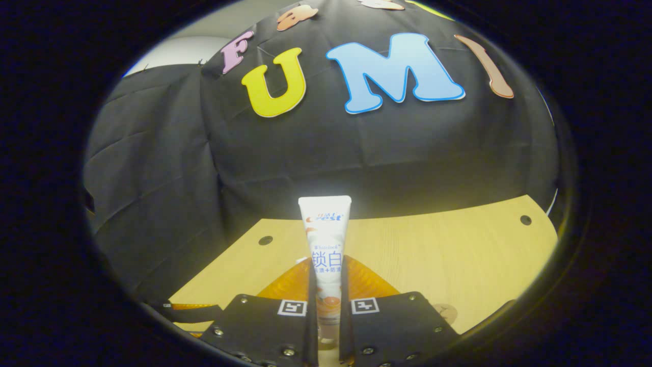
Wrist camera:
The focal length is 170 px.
I'm trying to tell which is farther from the camera, the toothpaste tube at (326, 244) or the surface at (367, 170). the surface at (367, 170)
Distance between the surface at (451, 191) and the toothpaste tube at (326, 244) please 43.5 centimetres
How far is the surface at (297, 151) from where the picture was taken? 50.6 centimetres
Is the gap between the camera and the surface at (324, 143) smaller than 30 centimetres? True or false? false
